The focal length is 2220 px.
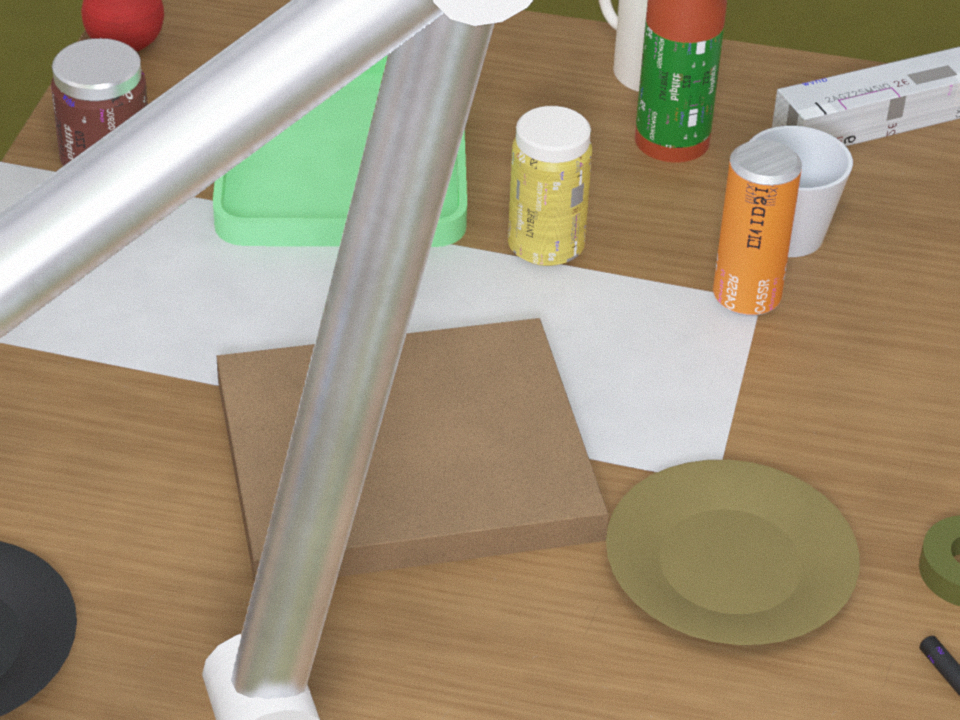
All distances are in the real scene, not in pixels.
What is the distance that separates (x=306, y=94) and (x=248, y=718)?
1.347 feet

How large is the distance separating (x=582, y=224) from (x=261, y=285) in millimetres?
253

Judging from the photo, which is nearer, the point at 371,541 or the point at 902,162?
the point at 371,541

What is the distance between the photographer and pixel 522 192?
5.575ft

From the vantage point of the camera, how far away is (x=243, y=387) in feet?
5.211

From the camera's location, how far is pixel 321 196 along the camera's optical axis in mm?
1796

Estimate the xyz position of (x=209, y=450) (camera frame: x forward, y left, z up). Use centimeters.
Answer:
(158.0, 19.2, -6.4)

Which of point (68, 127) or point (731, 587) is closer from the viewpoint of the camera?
point (731, 587)

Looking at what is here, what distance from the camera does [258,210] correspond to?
1780 millimetres

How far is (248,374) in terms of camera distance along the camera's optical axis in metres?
1.599

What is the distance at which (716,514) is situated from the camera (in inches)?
60.68

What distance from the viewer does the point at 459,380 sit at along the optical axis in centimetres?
160.0

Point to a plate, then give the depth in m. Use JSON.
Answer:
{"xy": [732, 552], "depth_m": 1.515}

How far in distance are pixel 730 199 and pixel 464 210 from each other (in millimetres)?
226

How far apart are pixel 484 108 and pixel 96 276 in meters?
0.381

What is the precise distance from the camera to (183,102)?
0.911 metres

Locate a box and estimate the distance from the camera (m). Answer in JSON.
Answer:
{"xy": [437, 452], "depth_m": 1.545}

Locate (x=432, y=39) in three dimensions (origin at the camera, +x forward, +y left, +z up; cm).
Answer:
(95.1, 2.0, 13.7)

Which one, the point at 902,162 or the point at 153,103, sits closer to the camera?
the point at 153,103
